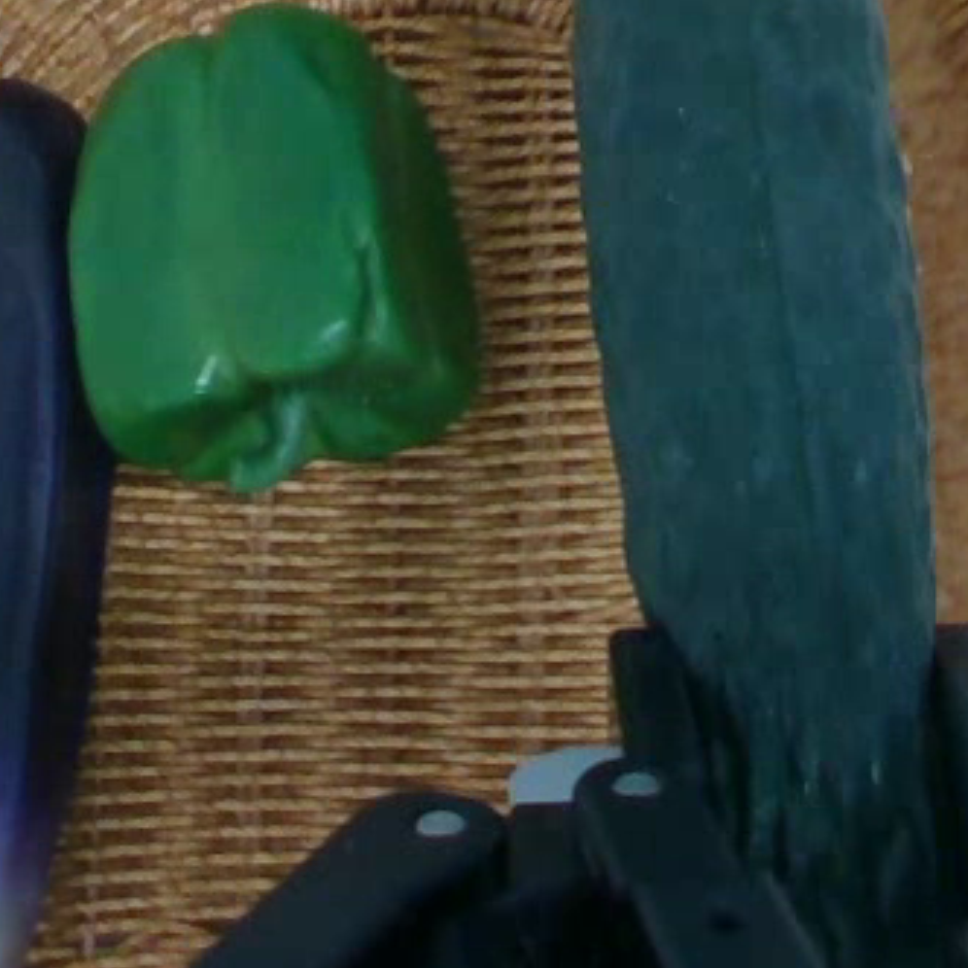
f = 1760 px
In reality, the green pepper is 0.074 m wide.
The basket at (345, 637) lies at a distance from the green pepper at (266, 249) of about 0.082 m.
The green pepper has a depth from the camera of 0.322 m.
